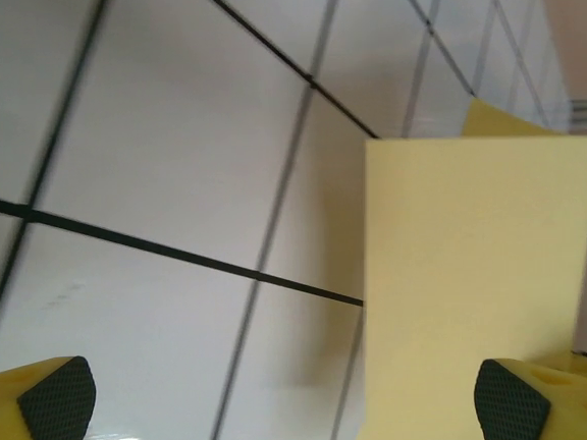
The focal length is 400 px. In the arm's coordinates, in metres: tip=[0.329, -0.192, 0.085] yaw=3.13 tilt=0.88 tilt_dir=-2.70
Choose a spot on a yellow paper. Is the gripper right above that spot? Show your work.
Yellow paper: pixel (478, 222)
Where the gripper would land: (128, 307)
Offset right in the image ≈ 0.126 m
Offset up in the image ≈ 0.027 m
Image right, in the arm's axes = (cos(yaw), sin(yaw)) = (cos(3.13), sin(3.13)) = (-1.000, 0.012)
Image up, in the arm's axes = (-sin(yaw), cos(yaw)) = (-0.012, -1.000)
Move = offset right × image right + offset up × image up = 0.126 × (-1.000, 0.012) + 0.027 × (-0.012, -1.000) = (-0.126, -0.025) m
Target = tip + move = (0.329, -0.192) + (-0.126, -0.025) = (0.203, -0.217) m
Distance to move = √((-0.126)² + (-0.025)²) = 0.128 m
Lined up (within 0.02 m)? 0.128 ≥ 0.02, so no
